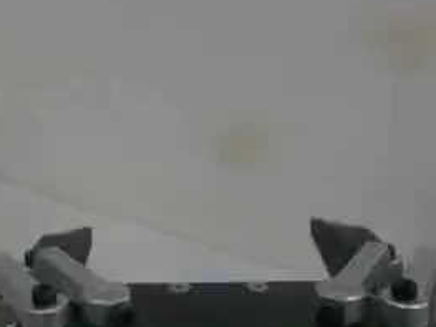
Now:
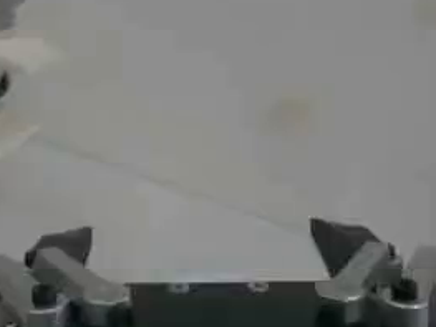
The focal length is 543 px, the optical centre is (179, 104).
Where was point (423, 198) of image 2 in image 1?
[378, 228]
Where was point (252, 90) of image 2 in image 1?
[207, 126]
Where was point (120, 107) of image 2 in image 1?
[75, 146]
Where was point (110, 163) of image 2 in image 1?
[67, 204]
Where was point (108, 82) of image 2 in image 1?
[63, 122]
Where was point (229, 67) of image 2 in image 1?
[183, 104]
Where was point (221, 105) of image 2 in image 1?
[176, 142]
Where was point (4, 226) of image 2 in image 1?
out of view
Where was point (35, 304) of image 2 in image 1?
on the gripper
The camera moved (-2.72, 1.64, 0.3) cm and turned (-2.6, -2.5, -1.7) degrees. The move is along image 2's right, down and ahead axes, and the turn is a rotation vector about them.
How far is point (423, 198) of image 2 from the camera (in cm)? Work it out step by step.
In image 1: (378, 228)
Lens distortion: small
Corrected for the turn = (378, 228) rotated by (2.6, 2.5, 1.7) degrees = (400, 210)
Shift in x = 400 − 423 = -23 px
Pixels from centre = 400 − 179 = 221 px
Depth = (focal length × move right − pixels from centre × move ahead) / shift = (543 × (-2.72) − 221 × 0.3) / (-23) = (-1476.96 − 66.3) / (-23) = -1543.26 / (-23) = 67.1 cm
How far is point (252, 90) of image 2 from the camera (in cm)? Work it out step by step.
In image 1: (207, 126)
Lens distortion: small
Corrected for the turn = (207, 126) rotated by (2.6, 2.5, 1.7) degrees = (230, 103)
Shift in x = 230 − 252 = -22 px
Pixels from centre = 230 − 179 = 51 px
Depth = (focal length × move right − pixels from centre × move ahead) / shift = (543 × (-2.72) − 51 × 0.3) / (-22) = (-1476.96 − 15.3) / (-22) = -1492.26 / (-22) = 67.8 cm
